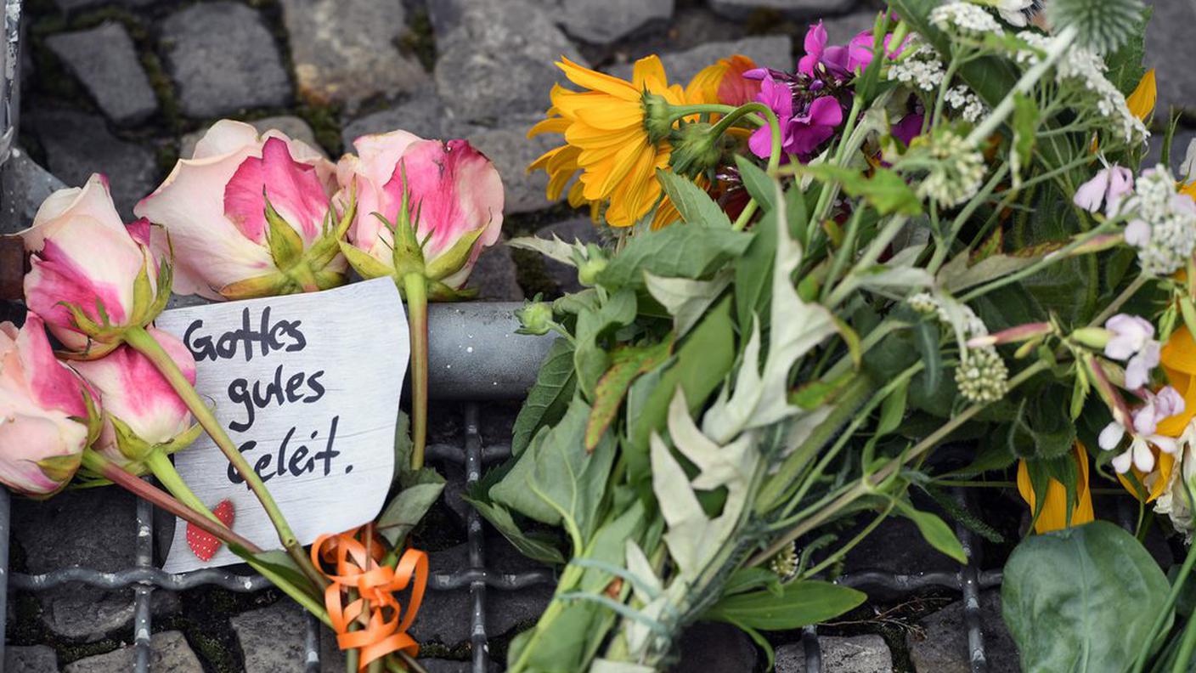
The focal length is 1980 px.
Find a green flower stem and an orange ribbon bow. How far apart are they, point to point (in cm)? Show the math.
Green flower stem: pixel (225, 444), depth ~ 59.9 cm
Orange ribbon bow: pixel (369, 593), depth ~ 58.5 cm
Offset across the image ~ 6.3 cm
Depth offset = 59.9 - 58.5 = 1.4 cm
Total distance = sqrt(offset across the image**2 + depth offset**2) = sqrt(6.3**2 + 1.4**2) = 6.5 cm
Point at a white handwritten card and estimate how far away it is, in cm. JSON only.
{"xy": [296, 407], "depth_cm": 62.9}
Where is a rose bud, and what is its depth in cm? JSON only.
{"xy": [249, 216], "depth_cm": 62.6}
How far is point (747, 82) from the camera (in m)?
0.66
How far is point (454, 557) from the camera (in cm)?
64.4
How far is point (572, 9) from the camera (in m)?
0.87
